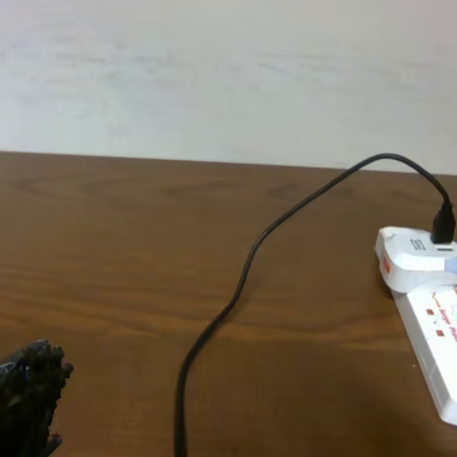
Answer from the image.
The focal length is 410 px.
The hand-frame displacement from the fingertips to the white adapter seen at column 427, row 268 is 13.7 cm right, 9.7 cm down and 21.7 cm forward.
